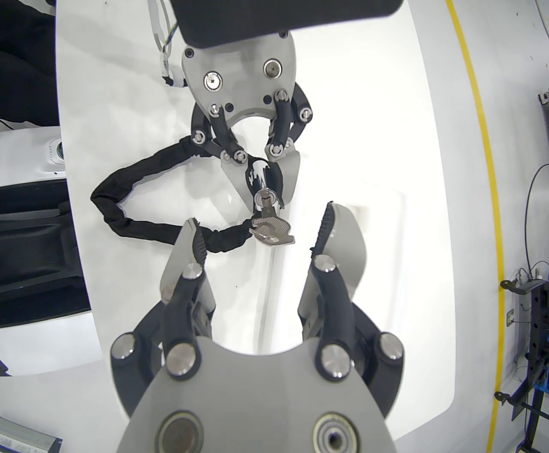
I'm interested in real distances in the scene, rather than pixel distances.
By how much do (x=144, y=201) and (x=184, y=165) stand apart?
0.069m

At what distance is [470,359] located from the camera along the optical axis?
1275mm

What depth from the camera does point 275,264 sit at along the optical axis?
0.290 metres

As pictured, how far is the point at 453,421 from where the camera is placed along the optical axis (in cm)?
125.2

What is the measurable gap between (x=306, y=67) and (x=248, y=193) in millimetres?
275

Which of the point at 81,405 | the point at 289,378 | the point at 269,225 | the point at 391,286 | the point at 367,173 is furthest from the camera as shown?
the point at 81,405

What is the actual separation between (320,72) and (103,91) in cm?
31.0

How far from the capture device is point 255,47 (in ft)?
0.393

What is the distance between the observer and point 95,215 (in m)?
0.254

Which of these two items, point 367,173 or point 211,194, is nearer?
point 211,194

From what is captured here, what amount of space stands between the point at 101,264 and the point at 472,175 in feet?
6.445

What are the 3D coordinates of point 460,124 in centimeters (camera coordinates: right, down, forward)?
(134.0, -63.2, 125.7)

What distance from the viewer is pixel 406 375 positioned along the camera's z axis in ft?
1.157

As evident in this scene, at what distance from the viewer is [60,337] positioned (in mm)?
443

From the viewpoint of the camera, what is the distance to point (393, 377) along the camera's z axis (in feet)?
0.191

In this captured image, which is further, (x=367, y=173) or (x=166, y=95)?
(x=367, y=173)

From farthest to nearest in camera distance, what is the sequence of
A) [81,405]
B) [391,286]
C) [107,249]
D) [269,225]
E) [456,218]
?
[456,218], [81,405], [391,286], [107,249], [269,225]

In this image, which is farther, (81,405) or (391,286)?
(81,405)

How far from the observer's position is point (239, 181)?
158 millimetres

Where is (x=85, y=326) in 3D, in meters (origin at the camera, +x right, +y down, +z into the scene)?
(-0.410, 0.252, 0.457)

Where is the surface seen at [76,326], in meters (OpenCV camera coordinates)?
(-0.425, 0.250, 0.450)

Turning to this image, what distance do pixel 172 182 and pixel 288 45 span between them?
211 mm

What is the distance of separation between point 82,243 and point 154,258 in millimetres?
87
